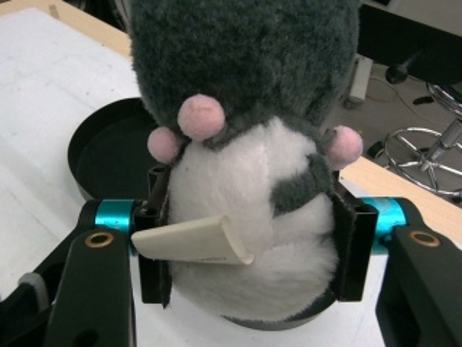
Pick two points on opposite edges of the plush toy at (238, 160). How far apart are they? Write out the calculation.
Physical span ≈ 5.3 cm
Endpoints: (165, 162), (355, 158)
Span in the image = √((355 − 165)² + (162 − 158)²) = 190 px
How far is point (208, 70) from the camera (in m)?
0.074
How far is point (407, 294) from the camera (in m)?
0.062
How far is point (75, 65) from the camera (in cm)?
45.0
